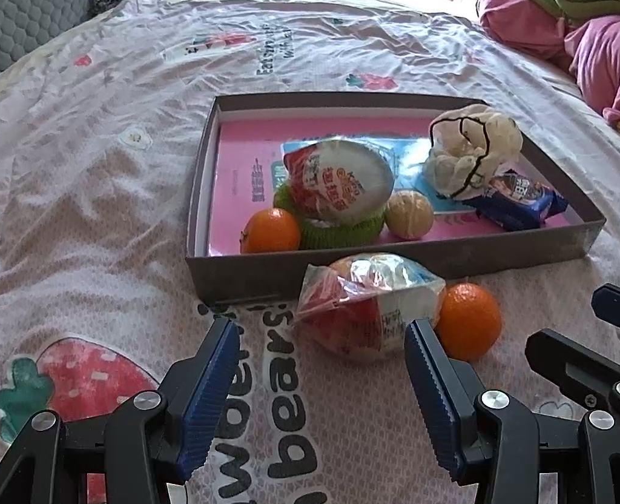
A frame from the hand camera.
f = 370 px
The camera is separated from pixel (483, 173) by 0.227 m.
Pixel (395, 126) lies at roughly 0.367 m from the camera.
The Euclidean distance from pixel (469, 352) to pixel (123, 157) measures 0.299 m.
Between pixel (375, 380) and pixel (123, 157), the one lying at greater depth is pixel (123, 157).
The photo places pixel (469, 352) at a depth of 0.173 m.
Subtracting the depth of pixel (475, 399) from that of pixel (325, 272) gives 0.089 m.
Measured point to point, pixel (475, 399) and pixel (375, 380) are 0.103 m apart.
